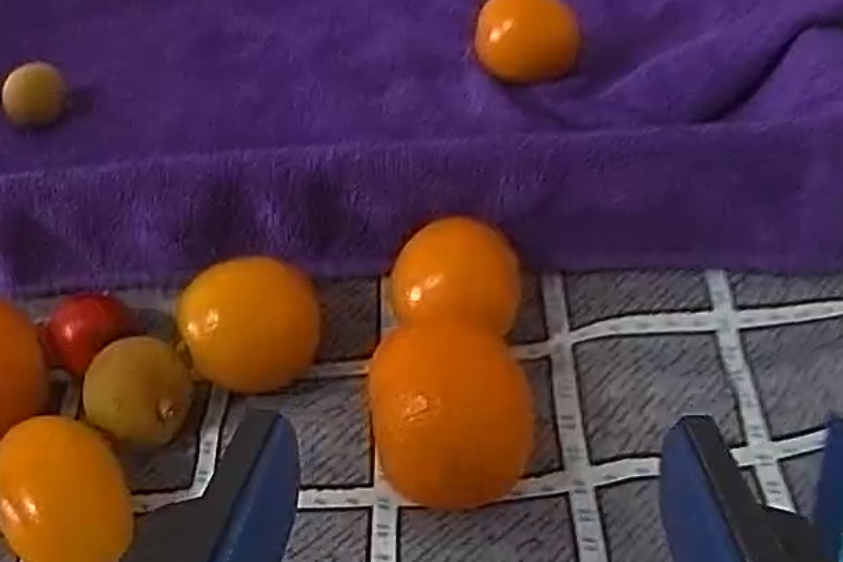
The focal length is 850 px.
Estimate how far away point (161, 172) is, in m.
0.209
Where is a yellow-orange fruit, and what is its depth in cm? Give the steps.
Location: (249, 323)
Edge pixels: (176, 326), (324, 326)
Span in pixels = 324 - 176 = 148 px
Real span: about 3.5 cm
Distance = focal length * real span / span in pixels = 850 * 3.5 / 148 = 20.1 cm
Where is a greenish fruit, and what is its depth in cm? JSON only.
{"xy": [139, 389], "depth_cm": 17.9}
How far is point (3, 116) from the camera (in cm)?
28.5
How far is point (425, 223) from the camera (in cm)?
21.3
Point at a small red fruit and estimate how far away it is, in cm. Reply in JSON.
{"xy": [86, 330], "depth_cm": 19.5}
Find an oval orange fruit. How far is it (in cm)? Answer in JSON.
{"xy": [58, 500], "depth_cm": 15.3}
